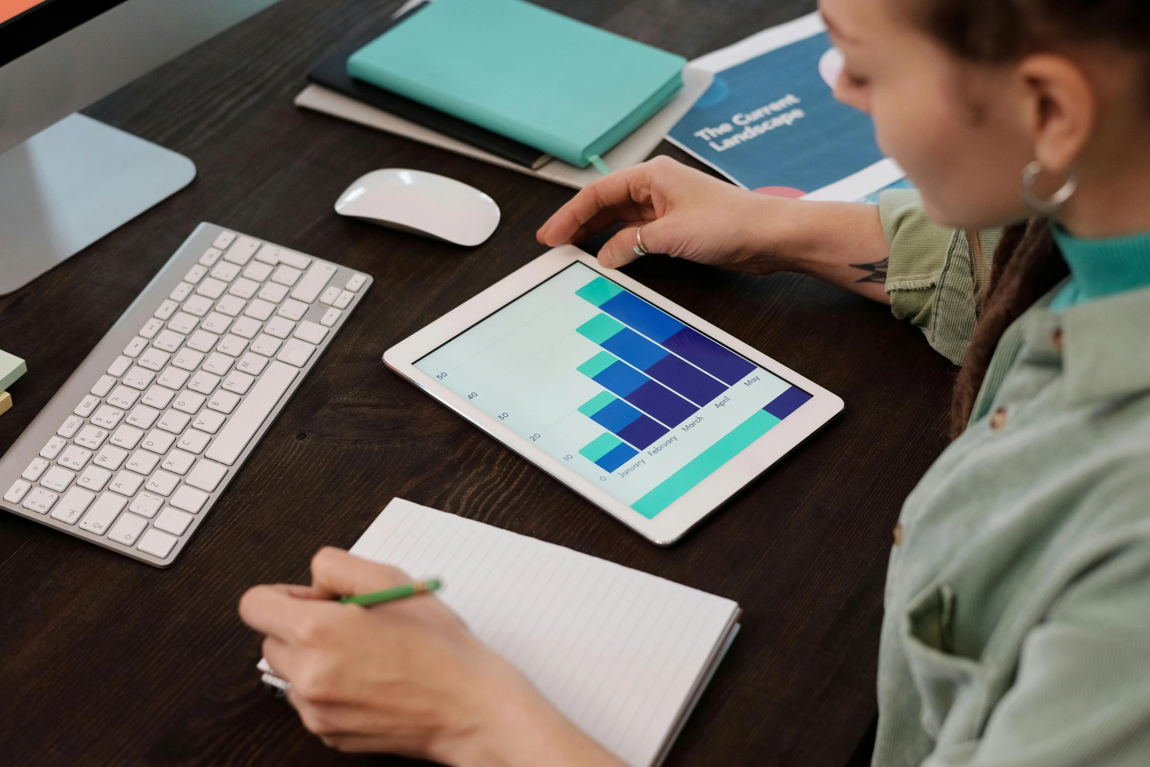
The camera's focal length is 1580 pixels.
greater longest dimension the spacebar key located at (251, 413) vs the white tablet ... The white tablet
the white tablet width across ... 0.144 m
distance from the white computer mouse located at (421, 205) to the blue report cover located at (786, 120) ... 0.333 m
